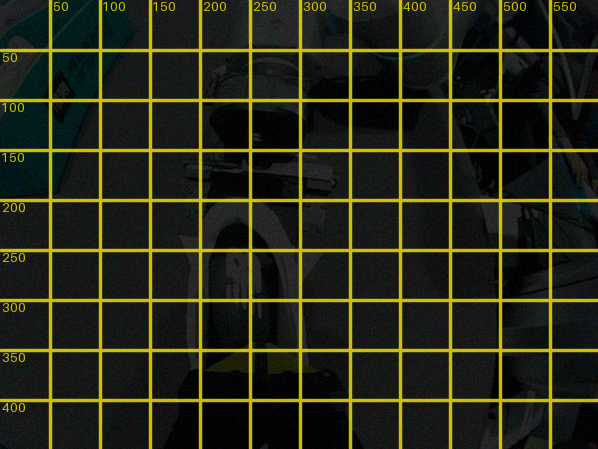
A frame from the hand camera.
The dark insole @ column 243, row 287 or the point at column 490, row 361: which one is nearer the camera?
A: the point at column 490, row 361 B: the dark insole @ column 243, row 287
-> B
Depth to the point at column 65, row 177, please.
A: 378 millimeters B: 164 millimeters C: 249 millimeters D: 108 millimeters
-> C
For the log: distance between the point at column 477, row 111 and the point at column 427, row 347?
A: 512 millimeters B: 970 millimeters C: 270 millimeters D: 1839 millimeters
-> D
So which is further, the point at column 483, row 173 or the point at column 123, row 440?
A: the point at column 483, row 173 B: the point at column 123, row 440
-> A
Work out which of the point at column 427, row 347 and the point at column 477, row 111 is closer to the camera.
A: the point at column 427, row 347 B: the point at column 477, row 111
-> A
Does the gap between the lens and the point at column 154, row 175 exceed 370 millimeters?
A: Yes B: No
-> B
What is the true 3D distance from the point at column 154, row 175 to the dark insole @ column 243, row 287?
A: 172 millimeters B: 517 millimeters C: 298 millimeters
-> A
